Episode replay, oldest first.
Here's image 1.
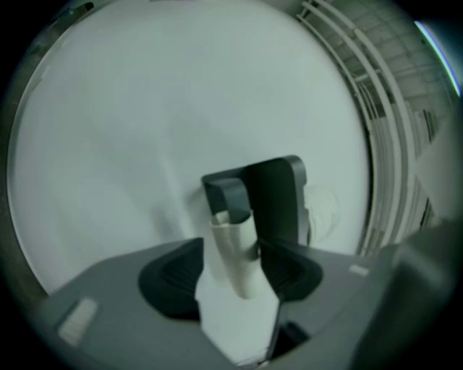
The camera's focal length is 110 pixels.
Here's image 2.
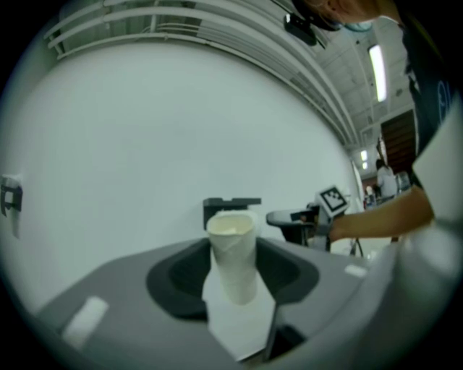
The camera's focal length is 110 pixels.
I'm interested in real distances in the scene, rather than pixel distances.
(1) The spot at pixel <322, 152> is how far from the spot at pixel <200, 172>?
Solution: approx 52.5 in
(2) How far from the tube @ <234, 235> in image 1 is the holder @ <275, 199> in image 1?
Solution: I get 3.1 in.
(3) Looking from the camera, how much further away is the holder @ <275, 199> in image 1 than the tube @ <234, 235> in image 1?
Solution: By about 2.1 in.
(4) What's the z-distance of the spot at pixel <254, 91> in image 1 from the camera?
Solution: It's about 7.6 in away.
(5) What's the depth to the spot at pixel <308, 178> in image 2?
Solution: Estimated at 27.5 in.
